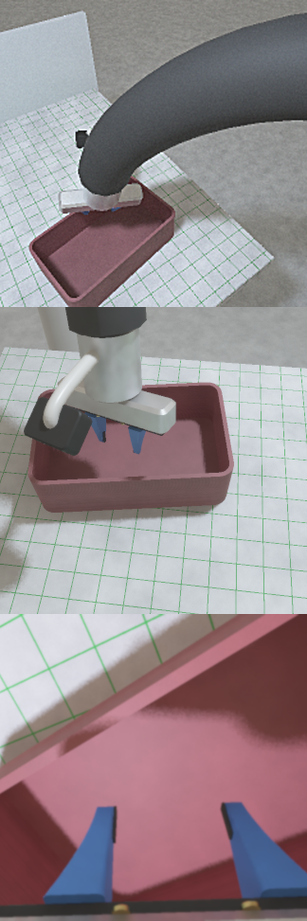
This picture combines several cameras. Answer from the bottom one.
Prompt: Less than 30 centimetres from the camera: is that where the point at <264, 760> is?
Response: Yes

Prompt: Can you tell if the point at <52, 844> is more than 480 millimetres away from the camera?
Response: No

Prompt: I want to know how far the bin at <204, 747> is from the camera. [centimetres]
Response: 20.0

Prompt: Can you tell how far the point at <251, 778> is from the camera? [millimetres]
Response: 205

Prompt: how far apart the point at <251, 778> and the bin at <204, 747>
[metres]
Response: 0.037

